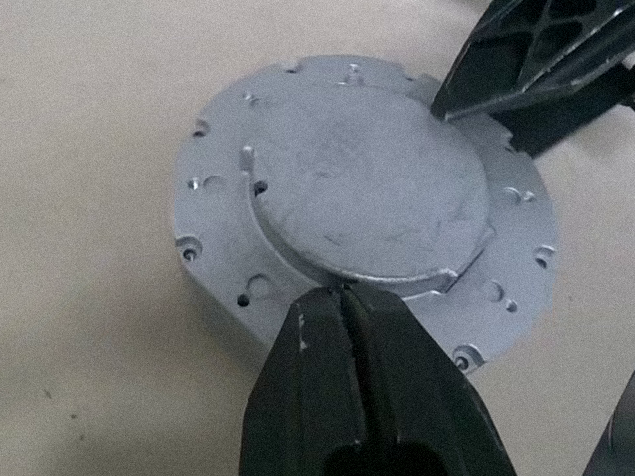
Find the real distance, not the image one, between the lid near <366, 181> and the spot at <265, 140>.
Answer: roughly 2.6cm
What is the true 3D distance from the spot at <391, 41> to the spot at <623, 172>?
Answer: roughly 10.7cm
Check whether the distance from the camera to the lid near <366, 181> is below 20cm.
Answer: yep
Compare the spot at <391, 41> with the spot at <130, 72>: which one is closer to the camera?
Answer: the spot at <130, 72>
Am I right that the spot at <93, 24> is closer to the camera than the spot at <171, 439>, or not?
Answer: nope
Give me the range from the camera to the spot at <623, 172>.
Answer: roughly 21.3cm
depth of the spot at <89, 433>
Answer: roughly 11.6cm
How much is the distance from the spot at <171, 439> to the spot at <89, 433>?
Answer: roughly 1.9cm
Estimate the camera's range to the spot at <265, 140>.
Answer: roughly 12.4cm
